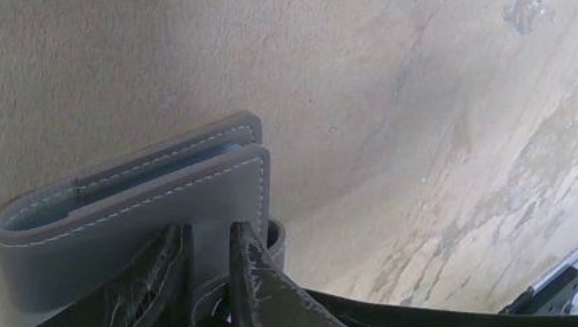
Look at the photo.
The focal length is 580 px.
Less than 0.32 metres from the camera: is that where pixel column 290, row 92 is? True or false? true
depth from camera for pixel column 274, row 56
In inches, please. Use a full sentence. From the viewpoint of this photo, pixel column 274, row 56 is 6.6 inches away.
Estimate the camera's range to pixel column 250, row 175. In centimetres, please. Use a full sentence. Seen from the camera, pixel column 250, row 175 lies at a depth of 15.8 centimetres.
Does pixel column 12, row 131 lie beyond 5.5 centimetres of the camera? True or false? true
